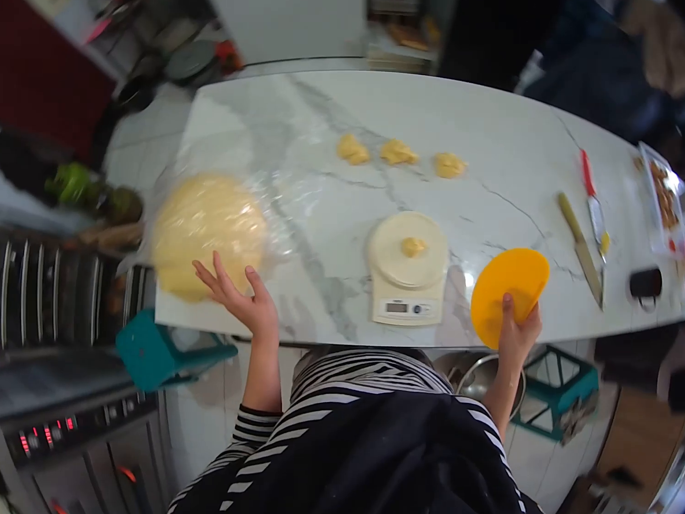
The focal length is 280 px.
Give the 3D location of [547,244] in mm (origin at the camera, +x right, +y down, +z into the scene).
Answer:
(439, -30, 487)

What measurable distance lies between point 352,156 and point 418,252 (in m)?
0.219

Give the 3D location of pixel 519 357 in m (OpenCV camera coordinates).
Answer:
(0.245, 0.133, 0.314)

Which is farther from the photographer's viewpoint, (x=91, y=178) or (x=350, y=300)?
(x=91, y=178)

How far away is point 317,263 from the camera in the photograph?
49.8cm

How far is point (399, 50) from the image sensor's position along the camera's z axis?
3.942ft

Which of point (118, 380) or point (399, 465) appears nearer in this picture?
point (399, 465)

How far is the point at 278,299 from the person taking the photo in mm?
496

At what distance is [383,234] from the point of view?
0.462m

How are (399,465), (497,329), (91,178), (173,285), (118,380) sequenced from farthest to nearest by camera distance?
(91,178) > (118,380) > (173,285) > (497,329) > (399,465)

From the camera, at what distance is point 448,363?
3.301 ft

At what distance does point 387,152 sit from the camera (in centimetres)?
50.6

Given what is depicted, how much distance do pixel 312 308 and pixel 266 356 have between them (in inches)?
5.23

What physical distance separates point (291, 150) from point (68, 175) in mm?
1498

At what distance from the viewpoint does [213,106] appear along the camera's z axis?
1.808 ft

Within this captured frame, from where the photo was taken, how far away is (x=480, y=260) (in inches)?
19.74

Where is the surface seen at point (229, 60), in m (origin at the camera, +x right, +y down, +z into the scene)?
(-0.693, -1.279, 1.390)

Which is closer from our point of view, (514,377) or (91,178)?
(514,377)

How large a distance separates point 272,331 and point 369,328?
175 mm

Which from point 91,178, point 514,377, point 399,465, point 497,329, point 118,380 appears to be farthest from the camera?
point 91,178

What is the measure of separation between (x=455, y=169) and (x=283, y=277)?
14.97 inches

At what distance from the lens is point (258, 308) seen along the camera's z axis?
37.8 centimetres

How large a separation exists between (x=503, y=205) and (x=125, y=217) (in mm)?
1679
